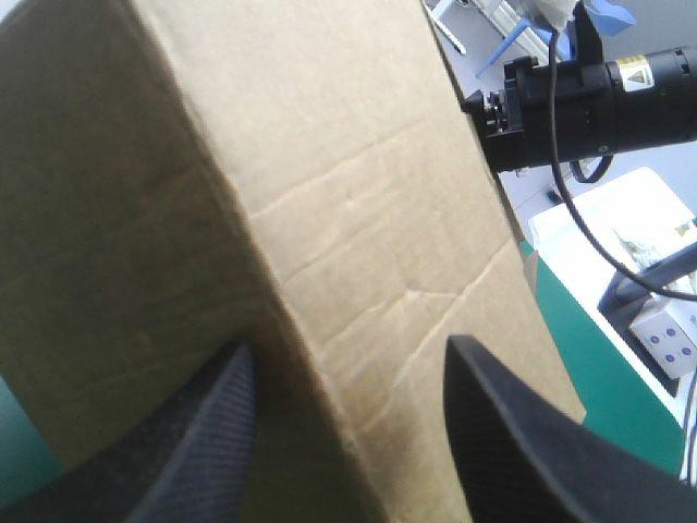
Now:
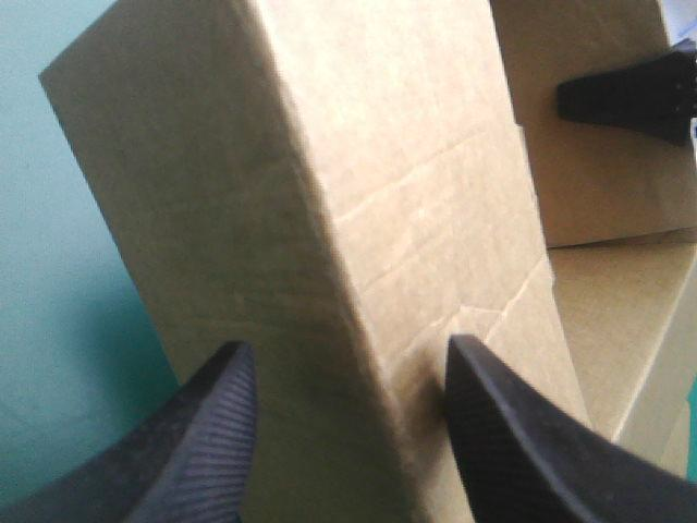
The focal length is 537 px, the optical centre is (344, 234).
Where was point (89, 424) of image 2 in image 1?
out of view
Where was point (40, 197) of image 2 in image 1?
out of view
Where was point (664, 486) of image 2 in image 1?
on the gripper
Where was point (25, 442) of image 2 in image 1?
out of view
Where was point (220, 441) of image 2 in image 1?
on the gripper
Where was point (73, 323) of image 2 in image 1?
out of view
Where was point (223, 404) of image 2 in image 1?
on the gripper
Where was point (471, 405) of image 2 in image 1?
on the gripper
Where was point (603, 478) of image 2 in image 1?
on the gripper
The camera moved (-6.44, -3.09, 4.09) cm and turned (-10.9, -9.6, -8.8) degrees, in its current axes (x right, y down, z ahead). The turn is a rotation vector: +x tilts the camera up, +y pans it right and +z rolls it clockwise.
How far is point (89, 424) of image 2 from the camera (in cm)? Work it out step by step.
Match in image 1: out of view, so can't triangulate
Depth: about 28.0 cm
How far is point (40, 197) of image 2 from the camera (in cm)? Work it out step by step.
Match in image 1: out of view, so can't triangulate
Depth: about 30.6 cm
